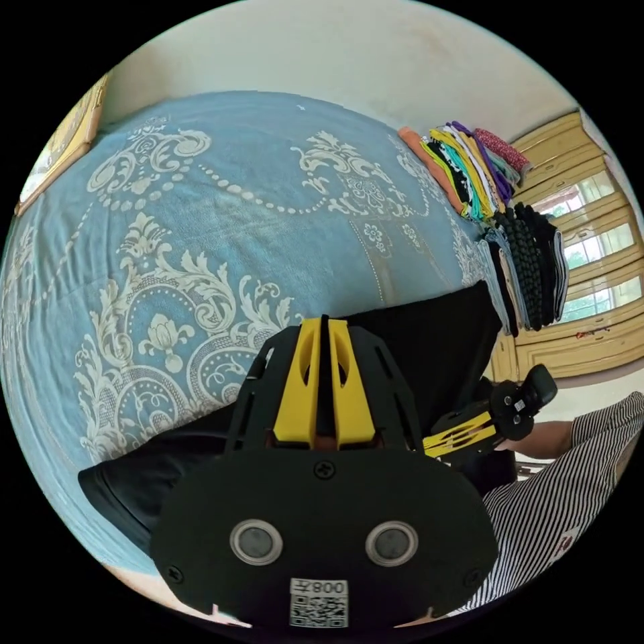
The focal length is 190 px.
the spot at (284, 272) distance from lens ... 20.7 cm.
less depth (the spot at (205, 415) vs the spot at (384, 218)) ... The spot at (205, 415).
shallower of the spot at (427, 261) and the spot at (360, 278) ... The spot at (360, 278).
the spot at (209, 269) camera range ... 17.1 cm.
the spot at (416, 300) depth estimate ... 29.9 cm.
